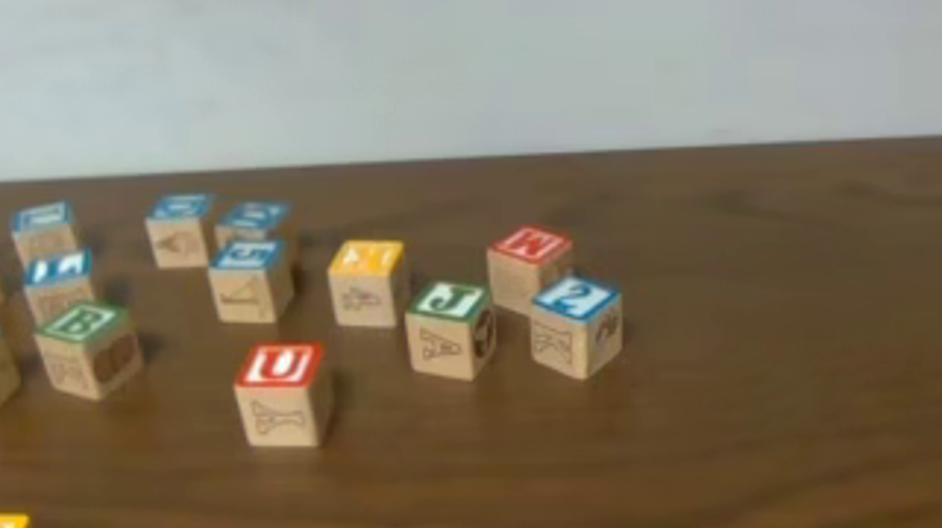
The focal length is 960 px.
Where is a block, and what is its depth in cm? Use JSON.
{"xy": [283, 388], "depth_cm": 37.0}
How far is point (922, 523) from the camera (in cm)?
32.8
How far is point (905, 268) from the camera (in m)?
0.473
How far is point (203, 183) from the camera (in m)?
0.620
